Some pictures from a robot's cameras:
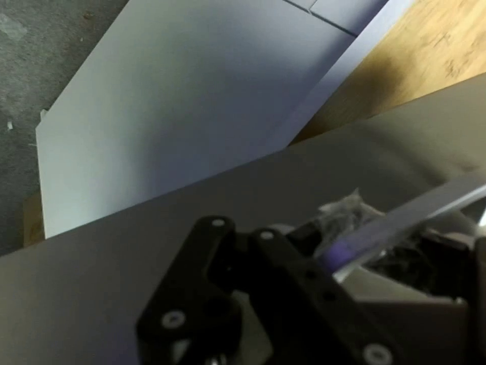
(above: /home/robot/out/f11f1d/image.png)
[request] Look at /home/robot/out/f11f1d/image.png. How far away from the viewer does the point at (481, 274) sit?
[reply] approx. 89 mm
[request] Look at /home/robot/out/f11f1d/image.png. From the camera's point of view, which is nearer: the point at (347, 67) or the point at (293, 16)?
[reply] the point at (347, 67)
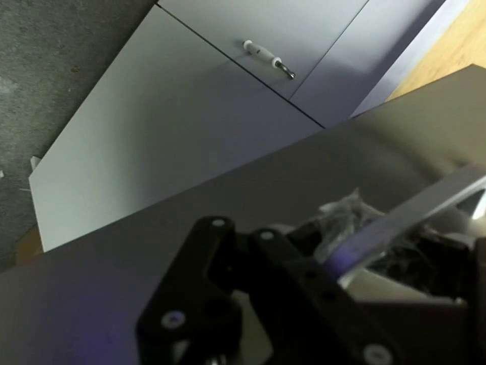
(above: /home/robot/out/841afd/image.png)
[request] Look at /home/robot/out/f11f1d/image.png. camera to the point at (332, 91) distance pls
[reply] approx. 369 mm
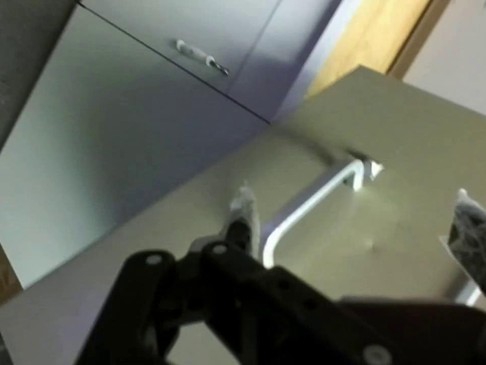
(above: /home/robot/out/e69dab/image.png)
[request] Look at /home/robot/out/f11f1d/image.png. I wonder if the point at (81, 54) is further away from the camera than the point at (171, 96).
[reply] yes
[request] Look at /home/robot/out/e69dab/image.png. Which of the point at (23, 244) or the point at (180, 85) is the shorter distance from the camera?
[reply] the point at (180, 85)
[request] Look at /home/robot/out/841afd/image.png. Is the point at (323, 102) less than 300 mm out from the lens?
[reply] no
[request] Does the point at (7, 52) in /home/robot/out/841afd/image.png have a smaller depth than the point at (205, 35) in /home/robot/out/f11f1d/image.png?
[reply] no
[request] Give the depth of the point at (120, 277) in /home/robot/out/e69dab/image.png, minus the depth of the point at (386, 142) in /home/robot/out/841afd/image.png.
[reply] -117 mm
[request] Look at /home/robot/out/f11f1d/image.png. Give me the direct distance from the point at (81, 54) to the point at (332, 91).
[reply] approx. 898 mm
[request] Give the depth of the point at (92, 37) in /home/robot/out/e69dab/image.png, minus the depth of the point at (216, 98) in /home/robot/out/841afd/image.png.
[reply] 197 mm
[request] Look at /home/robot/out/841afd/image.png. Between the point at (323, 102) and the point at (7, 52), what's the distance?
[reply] approx. 858 mm
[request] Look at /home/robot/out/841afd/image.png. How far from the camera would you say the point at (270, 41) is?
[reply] approx. 609 mm
